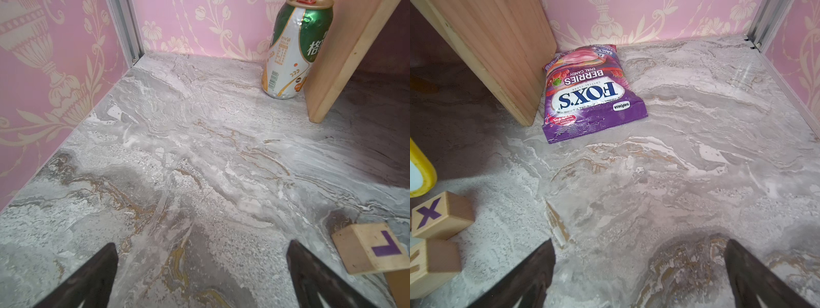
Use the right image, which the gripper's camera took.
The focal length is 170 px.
Q: How far sideways, vertically and forward or back is the purple candy bag at (x=588, y=94) from the tool tip (centimeters)? Reply in plain English.
A: About 6.6 cm left, 4.9 cm up and 17.3 cm forward.
